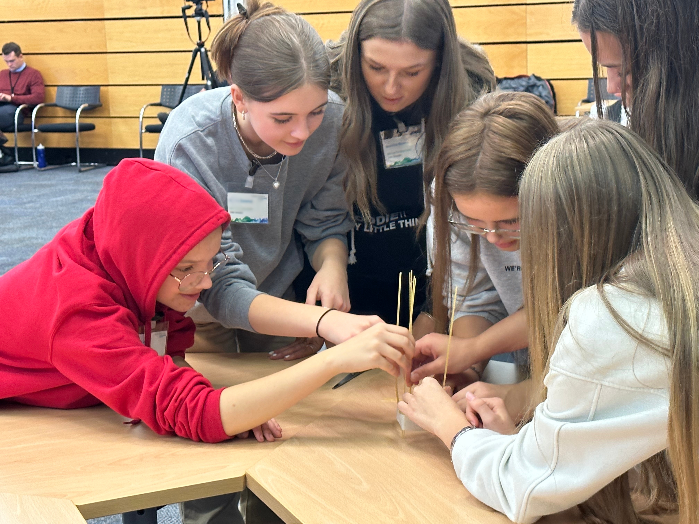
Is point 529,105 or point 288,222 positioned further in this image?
point 288,222

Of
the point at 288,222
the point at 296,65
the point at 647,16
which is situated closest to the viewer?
the point at 647,16

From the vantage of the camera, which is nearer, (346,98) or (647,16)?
(647,16)

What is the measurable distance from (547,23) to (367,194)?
17.3 ft

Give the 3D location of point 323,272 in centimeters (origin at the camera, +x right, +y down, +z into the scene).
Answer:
(-6, 2, 162)

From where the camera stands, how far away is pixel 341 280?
162cm

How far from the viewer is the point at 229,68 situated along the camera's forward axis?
1.54m

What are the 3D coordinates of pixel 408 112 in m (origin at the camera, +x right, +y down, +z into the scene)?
(0.14, -0.37, 1.70)

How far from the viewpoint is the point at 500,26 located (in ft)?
21.2

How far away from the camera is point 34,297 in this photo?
1252 millimetres

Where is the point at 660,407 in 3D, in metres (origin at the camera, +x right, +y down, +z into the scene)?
(0.38, 0.18, 0.83)

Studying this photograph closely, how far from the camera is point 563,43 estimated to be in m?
6.28

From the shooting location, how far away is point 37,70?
846cm

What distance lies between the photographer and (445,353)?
4.63ft

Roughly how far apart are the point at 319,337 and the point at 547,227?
816mm

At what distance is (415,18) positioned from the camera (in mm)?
1506

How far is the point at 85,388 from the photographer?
122 centimetres

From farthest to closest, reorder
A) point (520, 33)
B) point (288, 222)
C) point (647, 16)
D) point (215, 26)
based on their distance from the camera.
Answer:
1. point (215, 26)
2. point (520, 33)
3. point (288, 222)
4. point (647, 16)

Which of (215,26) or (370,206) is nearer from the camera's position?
(370,206)

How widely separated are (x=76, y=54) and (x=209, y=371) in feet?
26.6

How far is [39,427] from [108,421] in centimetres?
12

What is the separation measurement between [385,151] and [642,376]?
1011mm

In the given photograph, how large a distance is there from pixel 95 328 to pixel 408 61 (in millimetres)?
864
